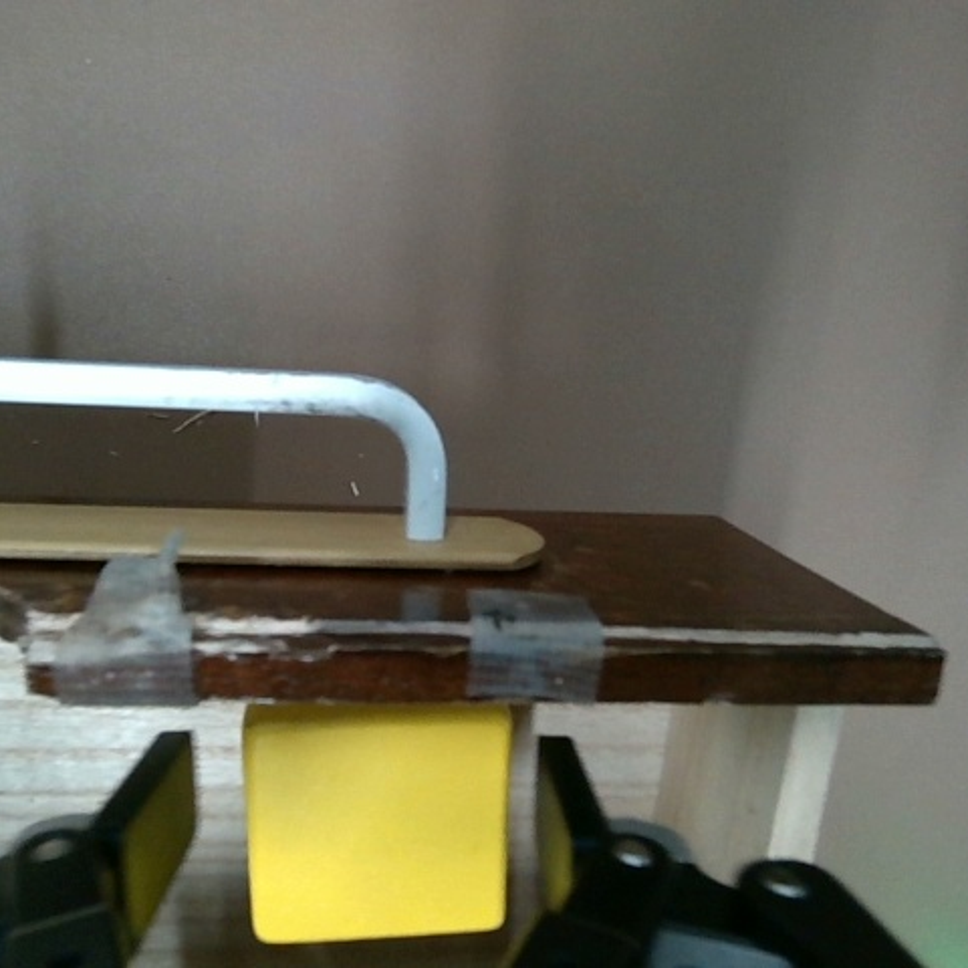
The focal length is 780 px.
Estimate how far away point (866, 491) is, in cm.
32.8
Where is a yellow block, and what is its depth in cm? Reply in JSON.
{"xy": [374, 801], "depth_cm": 14.4}
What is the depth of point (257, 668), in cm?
11.8
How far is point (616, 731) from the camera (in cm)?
20.8
